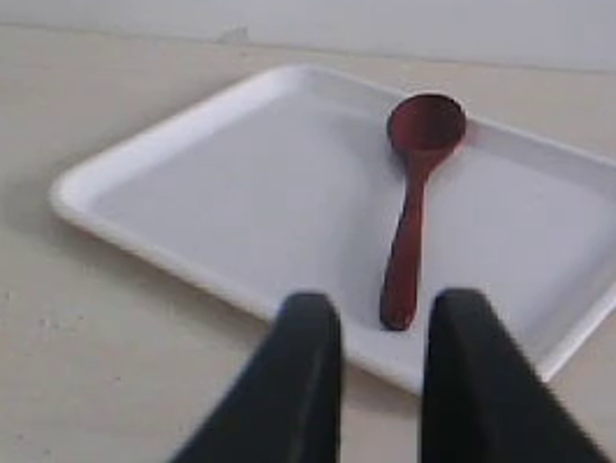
**Question:** In this image, which is closer: the point at x=482, y=315 or the point at x=443, y=151? Reply in plain English.
**Answer:** From the camera's viewpoint, the closer of the point at x=482, y=315 and the point at x=443, y=151 is the point at x=482, y=315.

**Question:** How much distance separates the camera from the point at x=394, y=149? Reply in plain English.
**Answer:** The camera depth at the point at x=394, y=149 is 58.8 cm.

**Question:** Please report the distance between the lens and the point at x=422, y=322. Reply in plain English.
**Answer:** Seen from the camera, the point at x=422, y=322 lies at a depth of 47.6 cm.

**Question:** Find out if the point at x=93, y=378 is farther than 70 cm from the camera
(Y/N)
**Answer:** N

**Question:** How far off is the point at x=198, y=221 from whoever took this picture? Reply in plain English.
**Answer:** The picture puts the point at x=198, y=221 at a depth of 54.7 cm.

**Question:** What's the camera's distance to the point at x=478, y=126? Reply in plain English.
**Answer:** The depth of the point at x=478, y=126 is 60.5 cm.

